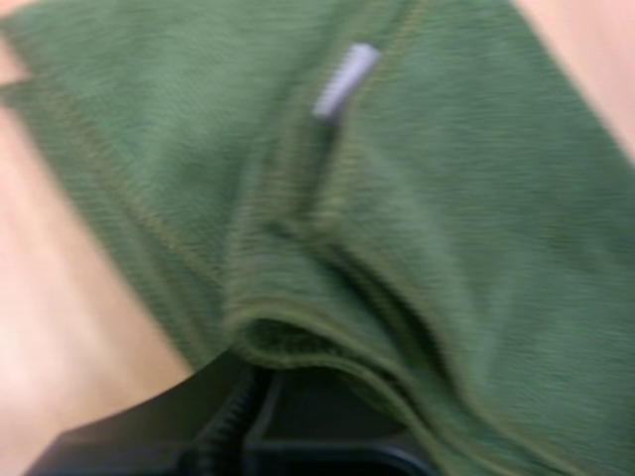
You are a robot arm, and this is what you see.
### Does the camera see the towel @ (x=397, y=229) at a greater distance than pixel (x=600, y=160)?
no

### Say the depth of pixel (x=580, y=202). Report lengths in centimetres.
16.6 centimetres

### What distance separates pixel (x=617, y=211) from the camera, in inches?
6.7 inches

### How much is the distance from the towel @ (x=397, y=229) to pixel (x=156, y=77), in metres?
0.094 metres

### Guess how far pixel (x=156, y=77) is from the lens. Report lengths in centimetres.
12.5 centimetres

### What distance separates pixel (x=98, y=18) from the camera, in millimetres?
122 millimetres

